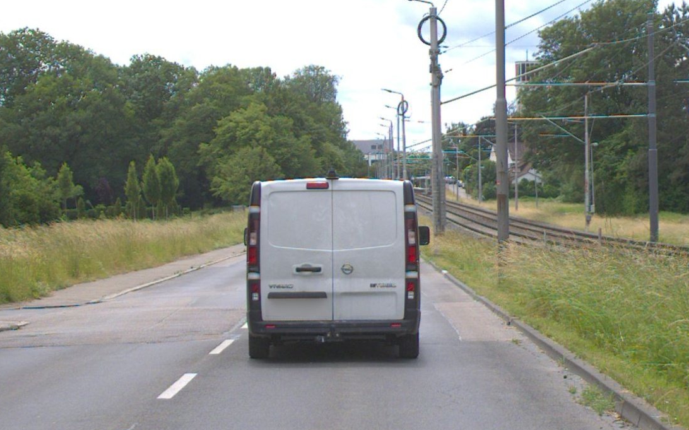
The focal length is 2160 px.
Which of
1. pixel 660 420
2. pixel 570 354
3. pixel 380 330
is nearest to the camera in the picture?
pixel 660 420

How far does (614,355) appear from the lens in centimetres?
2197

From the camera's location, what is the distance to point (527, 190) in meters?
40.7

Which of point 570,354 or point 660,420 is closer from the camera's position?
point 660,420

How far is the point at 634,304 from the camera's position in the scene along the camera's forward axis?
64.6 ft

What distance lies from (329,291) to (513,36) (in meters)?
19.3

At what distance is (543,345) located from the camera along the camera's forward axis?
84.6 feet

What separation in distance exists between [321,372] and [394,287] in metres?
1.21

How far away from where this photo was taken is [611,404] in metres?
17.6

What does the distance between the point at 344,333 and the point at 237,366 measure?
1379 millimetres

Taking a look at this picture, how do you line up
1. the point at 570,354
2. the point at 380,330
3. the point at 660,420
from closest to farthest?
the point at 660,420 < the point at 380,330 < the point at 570,354

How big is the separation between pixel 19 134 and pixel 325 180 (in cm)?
5293

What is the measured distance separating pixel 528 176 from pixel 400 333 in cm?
1919

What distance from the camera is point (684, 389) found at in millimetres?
17311

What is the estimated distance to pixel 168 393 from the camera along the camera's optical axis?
62.9ft

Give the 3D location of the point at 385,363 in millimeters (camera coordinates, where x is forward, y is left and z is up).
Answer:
(22837, -434, -1560)

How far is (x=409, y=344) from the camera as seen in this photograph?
22.4m

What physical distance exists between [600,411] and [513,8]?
2394 cm

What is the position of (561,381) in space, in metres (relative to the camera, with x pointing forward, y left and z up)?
(20.00, -2.01, -1.54)

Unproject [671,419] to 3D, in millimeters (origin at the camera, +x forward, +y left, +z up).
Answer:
(15371, -2334, -1452)

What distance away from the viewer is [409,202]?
72.3 ft

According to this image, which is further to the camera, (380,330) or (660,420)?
(380,330)
